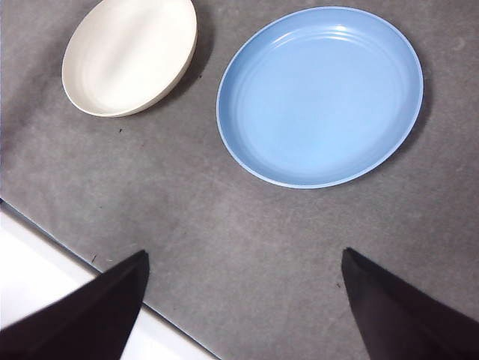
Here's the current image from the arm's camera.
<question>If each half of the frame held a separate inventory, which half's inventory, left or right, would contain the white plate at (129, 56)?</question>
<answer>left</answer>
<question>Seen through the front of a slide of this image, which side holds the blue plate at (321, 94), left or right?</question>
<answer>right</answer>
